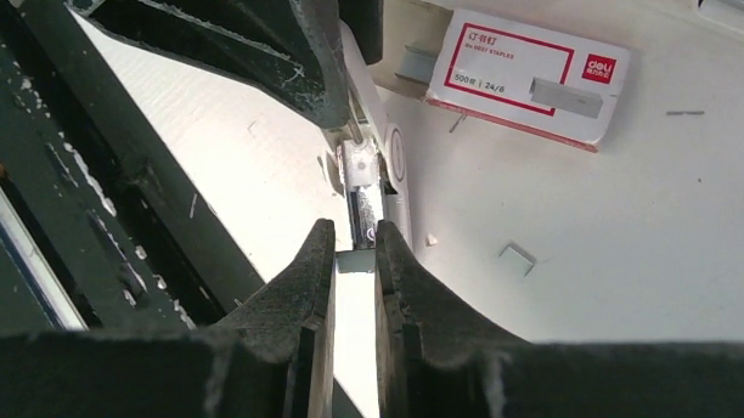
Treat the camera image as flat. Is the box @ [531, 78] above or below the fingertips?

above

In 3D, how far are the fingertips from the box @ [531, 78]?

about 0.095m

